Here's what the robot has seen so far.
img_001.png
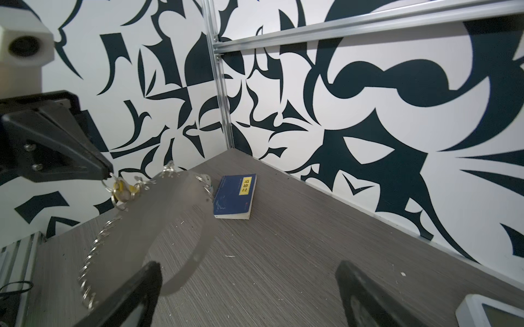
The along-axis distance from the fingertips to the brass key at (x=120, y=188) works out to 9.8 cm.
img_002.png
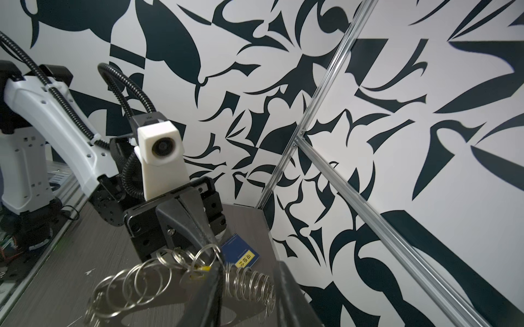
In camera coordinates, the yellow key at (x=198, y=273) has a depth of 13.5 cm.
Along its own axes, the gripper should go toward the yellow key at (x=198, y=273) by 3.6 cm left and 3.9 cm down.
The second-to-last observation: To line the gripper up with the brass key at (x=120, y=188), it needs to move 13.1 cm left.
